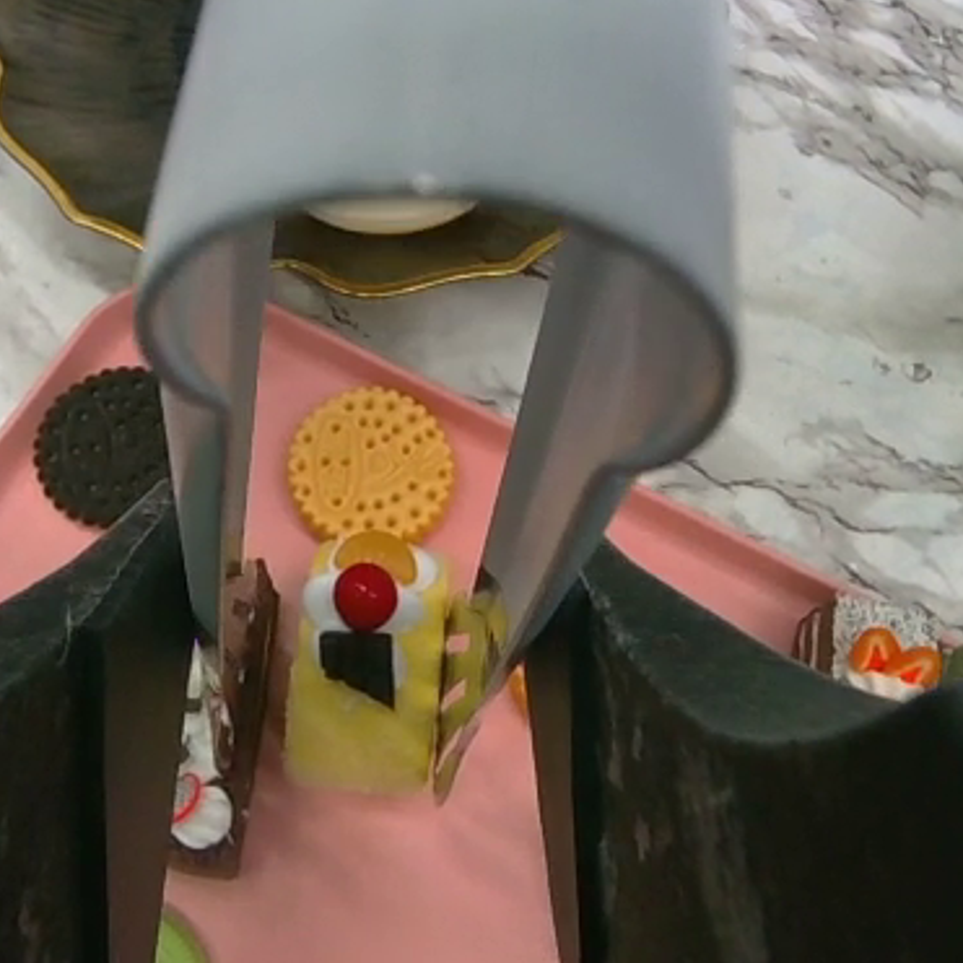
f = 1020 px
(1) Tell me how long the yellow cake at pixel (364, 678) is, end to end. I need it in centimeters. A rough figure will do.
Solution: 5 cm or so.
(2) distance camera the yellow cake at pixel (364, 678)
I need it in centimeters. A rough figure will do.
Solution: I'd estimate 21 cm.
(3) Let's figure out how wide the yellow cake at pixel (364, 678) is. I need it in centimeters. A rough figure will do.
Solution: Something like 3 cm.
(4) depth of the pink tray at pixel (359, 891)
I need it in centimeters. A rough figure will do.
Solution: It's 25 cm away.
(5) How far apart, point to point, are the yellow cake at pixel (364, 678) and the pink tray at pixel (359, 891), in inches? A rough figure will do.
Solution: Best guess: 3 in.
